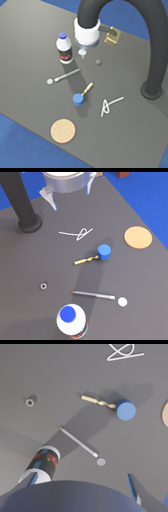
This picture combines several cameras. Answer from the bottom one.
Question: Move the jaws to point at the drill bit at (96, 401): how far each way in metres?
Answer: right by 0.011 metres, up by 0.005 metres

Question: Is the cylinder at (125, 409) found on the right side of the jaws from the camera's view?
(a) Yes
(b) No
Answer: a

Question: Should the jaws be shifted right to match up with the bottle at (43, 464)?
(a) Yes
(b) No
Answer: b

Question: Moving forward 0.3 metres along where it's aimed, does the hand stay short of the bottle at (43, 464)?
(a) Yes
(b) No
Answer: b

